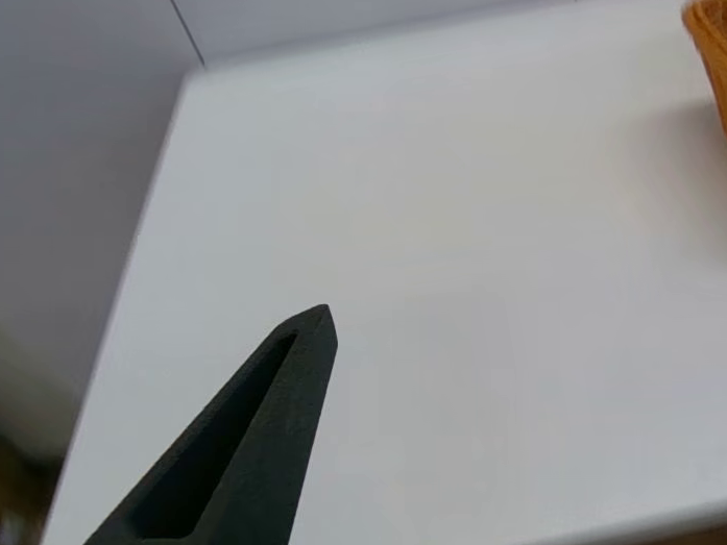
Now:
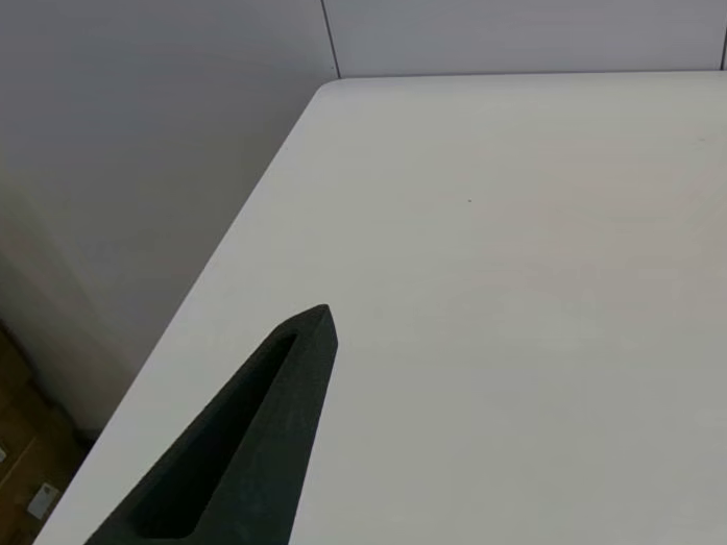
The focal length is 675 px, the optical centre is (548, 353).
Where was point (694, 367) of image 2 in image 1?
[580, 291]
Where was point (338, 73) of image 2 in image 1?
[199, 56]
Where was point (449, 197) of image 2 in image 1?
[337, 173]
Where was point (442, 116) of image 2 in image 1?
[314, 90]
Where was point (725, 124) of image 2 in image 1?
[582, 51]
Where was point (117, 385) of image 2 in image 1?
[54, 406]
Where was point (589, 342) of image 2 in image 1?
[488, 287]
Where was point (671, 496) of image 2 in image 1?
[574, 405]
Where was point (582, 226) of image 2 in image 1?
[465, 179]
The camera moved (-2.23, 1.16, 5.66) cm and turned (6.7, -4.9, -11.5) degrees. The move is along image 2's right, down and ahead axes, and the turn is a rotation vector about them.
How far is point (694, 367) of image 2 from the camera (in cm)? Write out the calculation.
In image 1: (580, 291)
Lens distortion: small
With the camera's turn undone = (580, 291) rotated by (-6.7, 4.9, 11.5) degrees = (642, 383)
Disparity in x = 642 − 694 = -52 px
Pixels from centre = 642 − 548 = 94 px
Depth = (focal length × move right − pixels from centre × move ahead) / disparity = (675 × (-2.23) − 94 × 5.66) / (-52) = (-1505.25 − 532.04) / (-52) = -2037.29 / (-52) = 39.2 cm
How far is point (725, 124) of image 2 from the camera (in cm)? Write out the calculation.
In image 1: (582, 51)
Lens distortion: small
With the camera's turn undone = (582, 51) rotated by (-6.7, 4.9, 11.5) degrees = (687, 156)
Disparity in x = 687 − 725 = -38 px
Pixels from centre = 687 − 548 = 139 px
Depth = (focal length × move right − pixels from centre × move ahead) / disparity = (675 × (-2.23) − 139 × 5.66) / (-38) = (-1505.25 − 786.74) / (-38) = -2291.99 / (-38) = 60.3 cm
